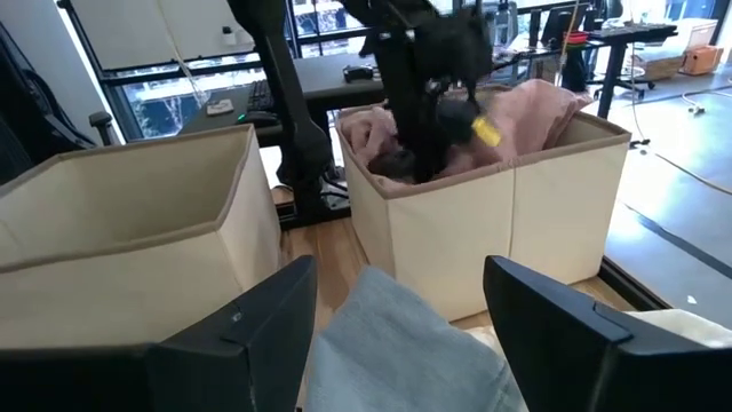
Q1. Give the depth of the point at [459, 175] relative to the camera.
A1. The depth is 36 cm.

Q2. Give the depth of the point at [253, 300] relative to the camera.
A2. The depth is 8 cm.

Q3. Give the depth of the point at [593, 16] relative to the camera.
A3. The depth is 268 cm.

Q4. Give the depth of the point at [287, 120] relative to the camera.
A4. The depth is 60 cm.

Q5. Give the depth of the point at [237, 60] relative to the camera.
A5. The depth is 289 cm.

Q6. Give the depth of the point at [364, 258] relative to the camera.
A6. The depth is 60 cm.

